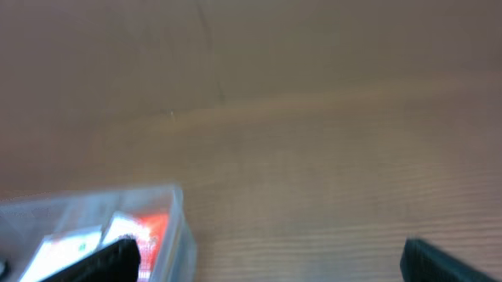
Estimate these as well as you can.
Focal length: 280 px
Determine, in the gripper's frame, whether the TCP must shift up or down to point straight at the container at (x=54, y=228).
down
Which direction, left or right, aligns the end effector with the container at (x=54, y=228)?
left
